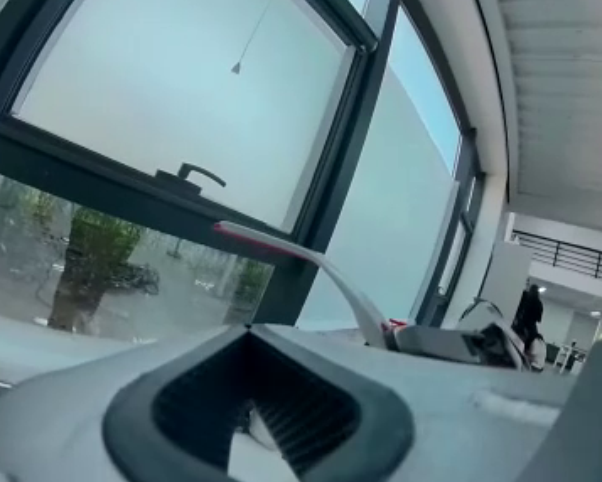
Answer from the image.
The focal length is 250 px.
I need to know: is the spot at pixel [366, 14] over 50 centimetres from the camera?
Answer:
yep
Quick one: depth of the spot at pixel [398, 258]? Tell me briefly.
Answer:
159.0 centimetres, roughly.
Measure how far the spot at pixel [376, 95] and the spot at pixel [169, 142] are from each other. Tell me briefly.
Answer:
Around 74.6 centimetres.
What's the camera depth reading for the spot at pixel [169, 142]? Answer in a sentence.
Answer:
The camera is 49.6 centimetres from the spot at pixel [169, 142].
